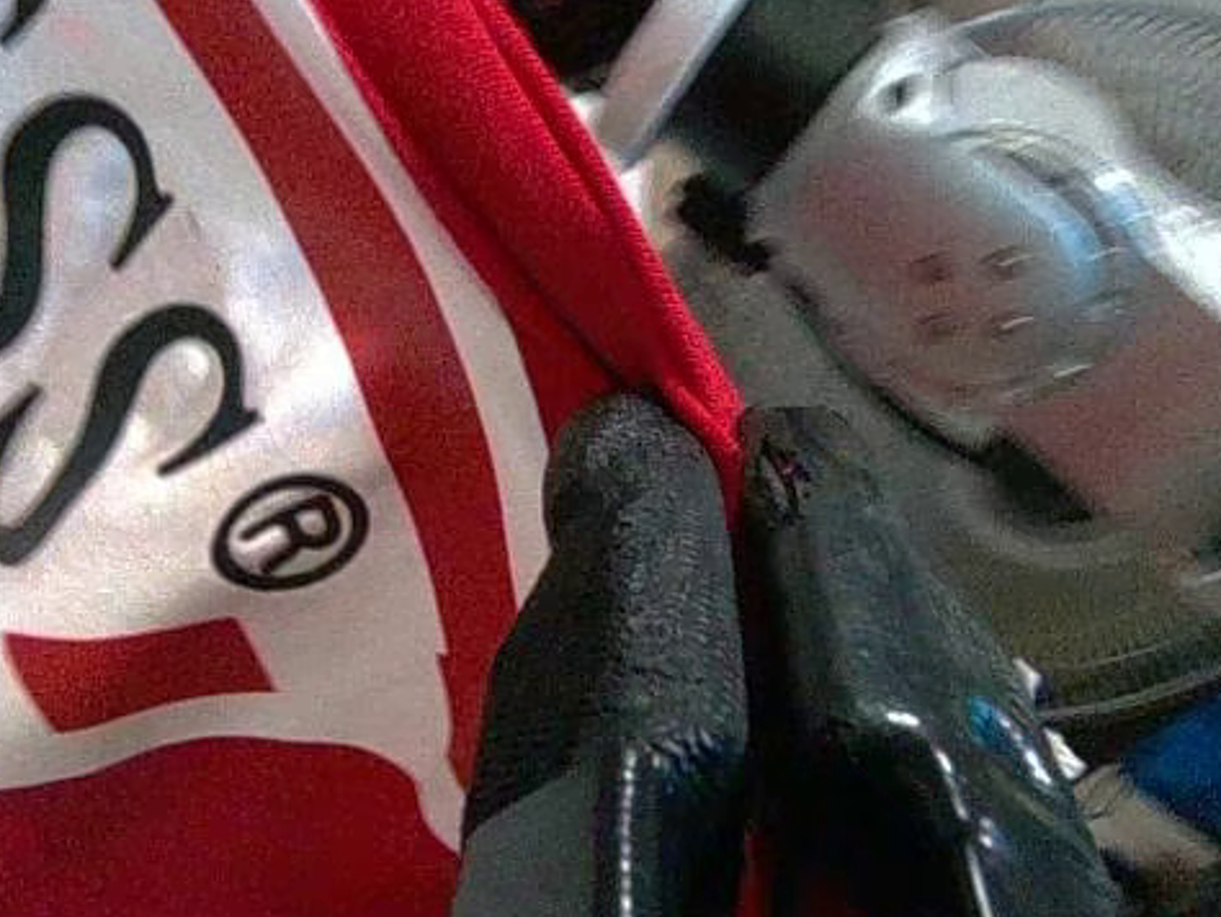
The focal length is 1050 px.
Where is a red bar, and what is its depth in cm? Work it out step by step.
Pixel: (86, 686)
Opposite edges: (24, 683), (261, 666)
Size in pixels = sqrt((261 - 24)**2 + (683 - 666)**2) = 238 px
Actual size ~ 3.8 cm
Depth = focal length * actual size / size in pixels = 1050 * 3.8 / 238 = 16.8 cm
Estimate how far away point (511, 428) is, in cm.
12.5
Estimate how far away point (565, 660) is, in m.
0.06
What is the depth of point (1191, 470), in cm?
19.1
